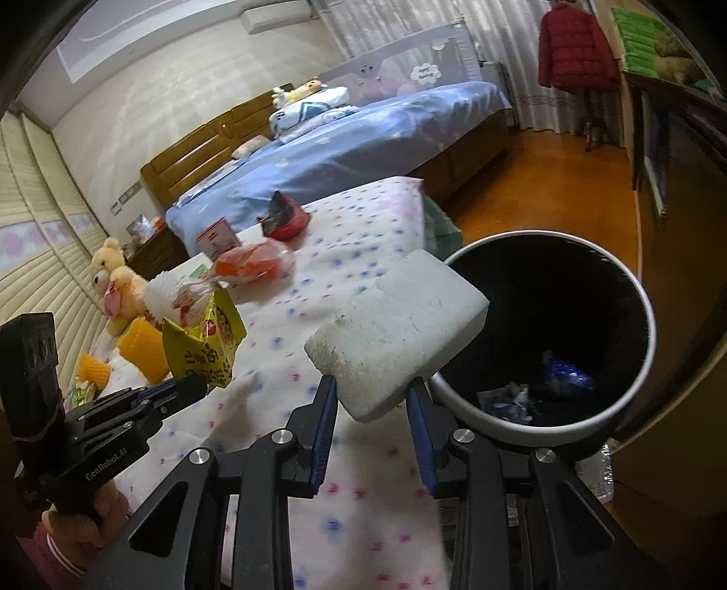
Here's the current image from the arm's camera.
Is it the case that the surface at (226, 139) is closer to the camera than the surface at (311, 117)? No.
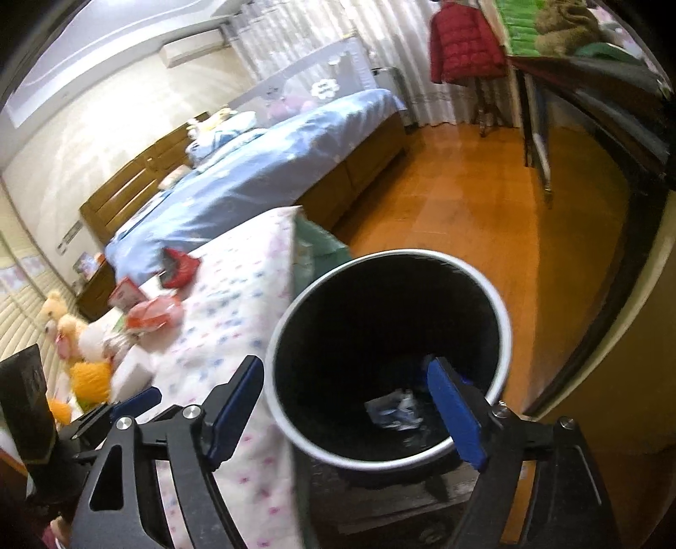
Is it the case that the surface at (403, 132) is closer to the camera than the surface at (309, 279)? No.
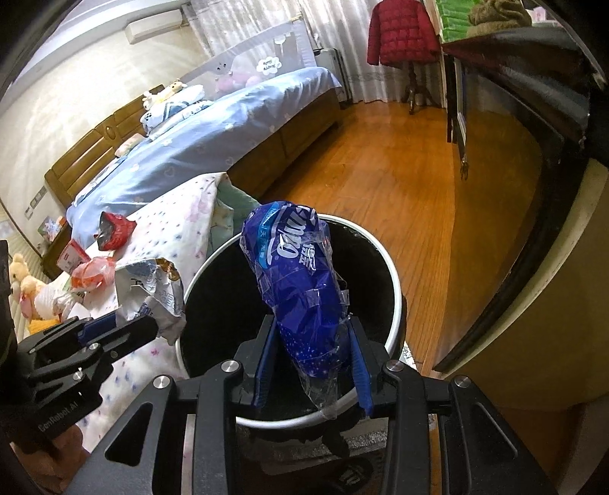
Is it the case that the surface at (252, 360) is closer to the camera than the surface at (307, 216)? Yes.
